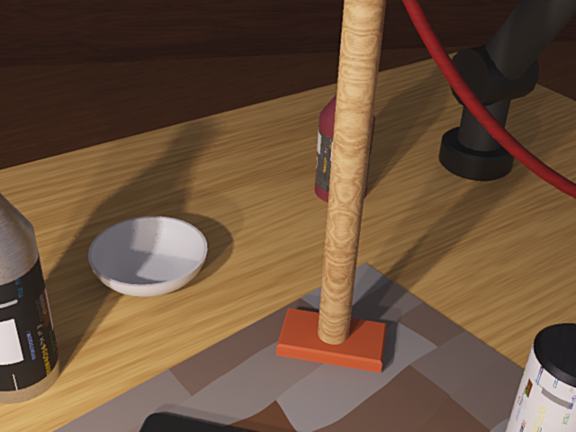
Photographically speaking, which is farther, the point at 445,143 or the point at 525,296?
the point at 445,143

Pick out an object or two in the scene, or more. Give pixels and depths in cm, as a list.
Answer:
- bowl (148, 256): 77.5 cm

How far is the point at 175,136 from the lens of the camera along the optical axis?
1008mm

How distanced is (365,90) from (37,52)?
2.453 m

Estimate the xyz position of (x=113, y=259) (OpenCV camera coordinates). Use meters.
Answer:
(-0.182, 0.046, 0.759)

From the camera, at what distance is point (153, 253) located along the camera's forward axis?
77.9 cm

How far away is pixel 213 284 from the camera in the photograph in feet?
2.448

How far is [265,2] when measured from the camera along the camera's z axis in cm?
277.8

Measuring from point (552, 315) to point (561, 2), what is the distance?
1.069 ft

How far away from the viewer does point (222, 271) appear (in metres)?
0.765

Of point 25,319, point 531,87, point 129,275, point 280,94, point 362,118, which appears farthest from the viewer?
point 280,94

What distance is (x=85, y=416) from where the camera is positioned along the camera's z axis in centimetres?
59.8

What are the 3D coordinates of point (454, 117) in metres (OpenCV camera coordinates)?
(0.250, -0.148, 1.089)

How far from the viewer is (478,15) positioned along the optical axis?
2997 mm

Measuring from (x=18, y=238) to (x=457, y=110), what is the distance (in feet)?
2.468

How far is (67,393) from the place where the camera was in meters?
0.620

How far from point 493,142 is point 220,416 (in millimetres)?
523

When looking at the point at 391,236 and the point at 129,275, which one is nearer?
the point at 129,275
